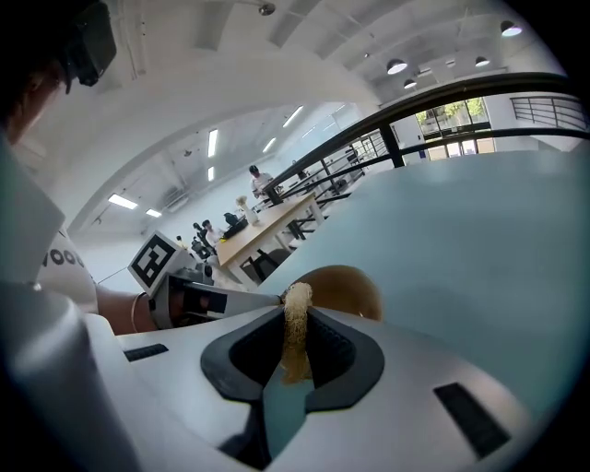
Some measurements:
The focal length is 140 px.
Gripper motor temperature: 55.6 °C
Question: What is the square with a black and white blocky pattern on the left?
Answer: A fiducial marker

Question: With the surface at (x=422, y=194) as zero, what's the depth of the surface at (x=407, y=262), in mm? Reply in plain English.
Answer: Estimated -93 millimetres.

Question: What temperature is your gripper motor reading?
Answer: My gripper motor is reading 55.6 °C.

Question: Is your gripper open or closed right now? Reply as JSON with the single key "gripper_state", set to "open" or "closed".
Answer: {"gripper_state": "closed"}

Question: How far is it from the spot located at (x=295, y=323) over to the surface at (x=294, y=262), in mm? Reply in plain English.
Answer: About 230 millimetres.

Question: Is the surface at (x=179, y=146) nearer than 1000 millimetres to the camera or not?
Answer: nope

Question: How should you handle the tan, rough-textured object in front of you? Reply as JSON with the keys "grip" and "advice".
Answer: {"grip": "light but steady", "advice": "Use just enough force to stop it slipping, since squeezing hard could crush or deform it, and move it slowly."}

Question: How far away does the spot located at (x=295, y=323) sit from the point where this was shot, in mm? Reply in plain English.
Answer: I'd estimate 93 millimetres.

